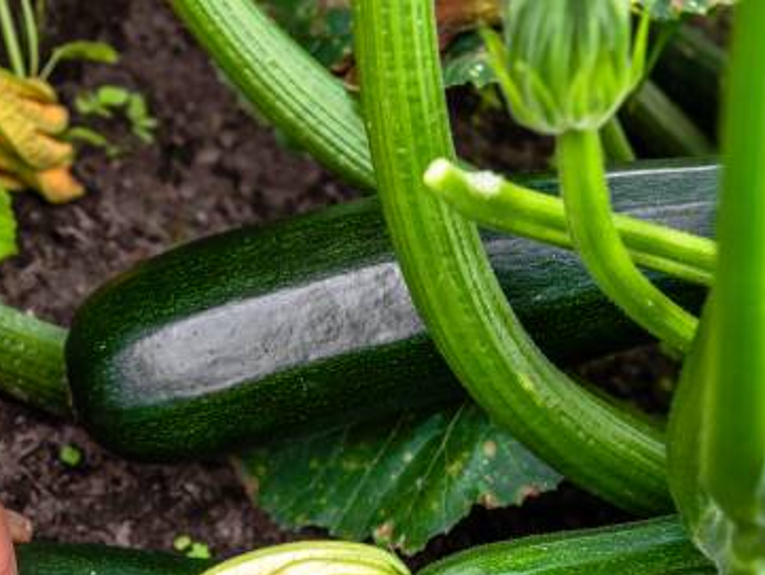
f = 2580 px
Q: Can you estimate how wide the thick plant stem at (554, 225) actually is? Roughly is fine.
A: Close to 1 cm.
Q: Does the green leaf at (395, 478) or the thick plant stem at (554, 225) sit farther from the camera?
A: Looks like the green leaf.
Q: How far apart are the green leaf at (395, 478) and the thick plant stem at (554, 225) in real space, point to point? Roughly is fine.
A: Best guess: 18 cm.
